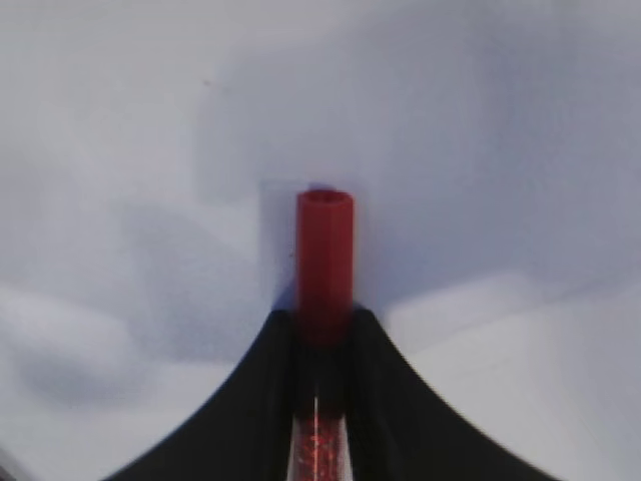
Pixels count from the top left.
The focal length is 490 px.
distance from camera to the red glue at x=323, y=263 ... 10.6 centimeters
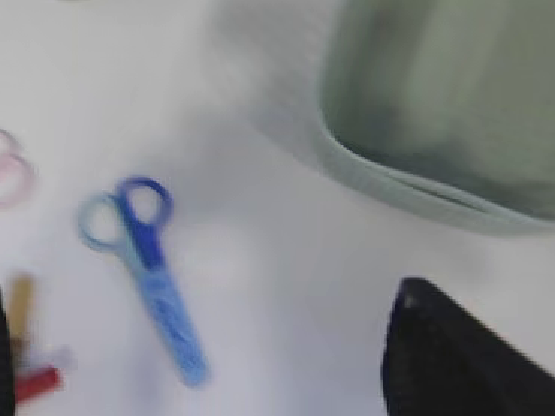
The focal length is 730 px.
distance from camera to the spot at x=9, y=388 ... 11.8 centimeters
